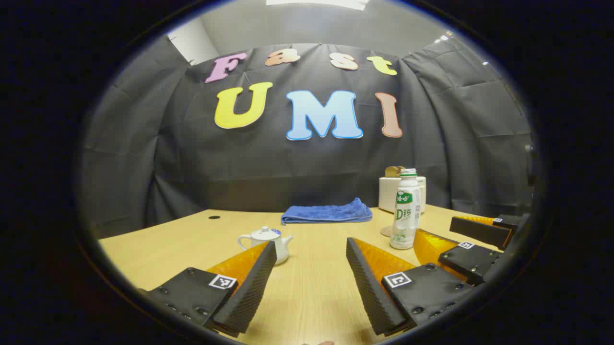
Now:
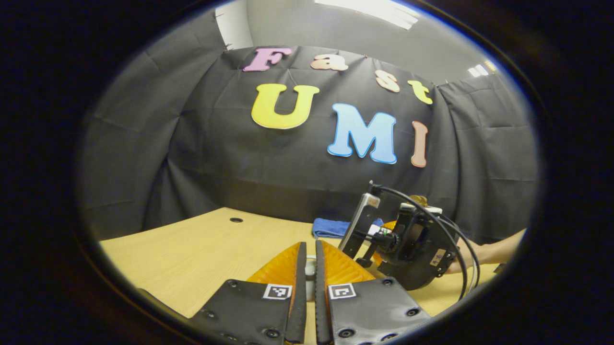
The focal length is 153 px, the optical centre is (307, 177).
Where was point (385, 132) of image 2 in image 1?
[345, 108]
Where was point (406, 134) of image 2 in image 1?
[371, 107]
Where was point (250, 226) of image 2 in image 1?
[225, 221]
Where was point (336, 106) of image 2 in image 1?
[290, 94]
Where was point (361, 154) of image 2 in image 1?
[322, 134]
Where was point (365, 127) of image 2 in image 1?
[322, 108]
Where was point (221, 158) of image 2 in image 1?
[196, 164]
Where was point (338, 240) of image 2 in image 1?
[308, 224]
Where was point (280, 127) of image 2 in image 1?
[240, 125]
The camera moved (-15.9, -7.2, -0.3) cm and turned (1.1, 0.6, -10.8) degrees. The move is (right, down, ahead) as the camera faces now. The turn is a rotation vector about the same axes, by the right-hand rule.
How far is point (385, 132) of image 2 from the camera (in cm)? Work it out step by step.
Match in image 1: (345, 108)
Lens distortion: too large to triangulate
Depth by eye ~ 73.0 cm
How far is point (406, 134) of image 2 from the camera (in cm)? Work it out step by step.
Match in image 1: (371, 107)
Lens distortion: too large to triangulate
Depth by eye ~ 73.7 cm
